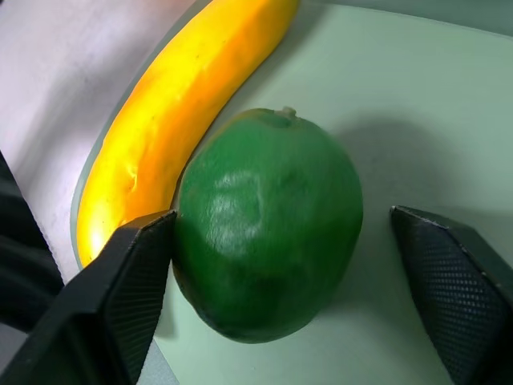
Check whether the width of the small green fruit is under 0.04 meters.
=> no
